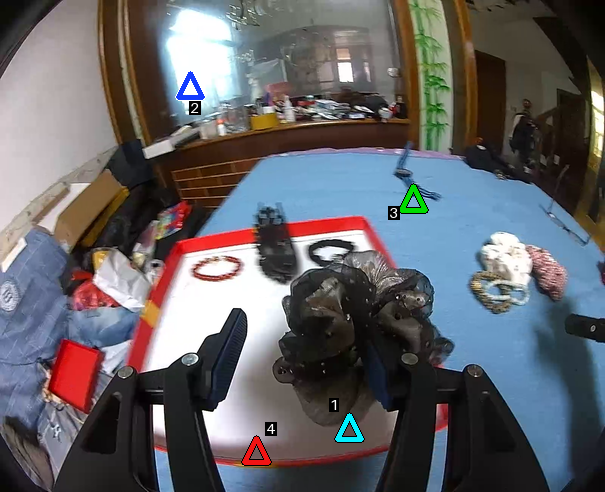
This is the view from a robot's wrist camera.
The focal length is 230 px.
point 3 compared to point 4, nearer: point 4
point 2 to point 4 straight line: 1.371 m
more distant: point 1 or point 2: point 2
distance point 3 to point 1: 0.385 m
